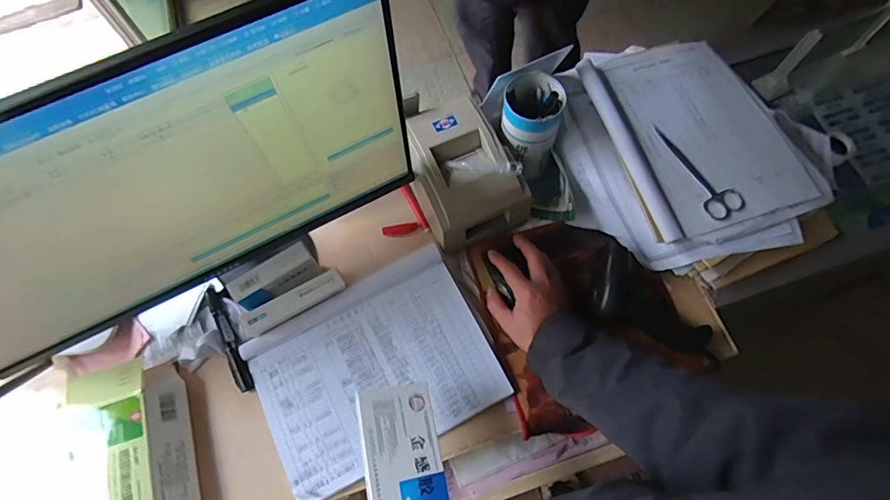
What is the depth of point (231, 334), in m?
0.610
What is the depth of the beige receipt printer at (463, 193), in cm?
64.9
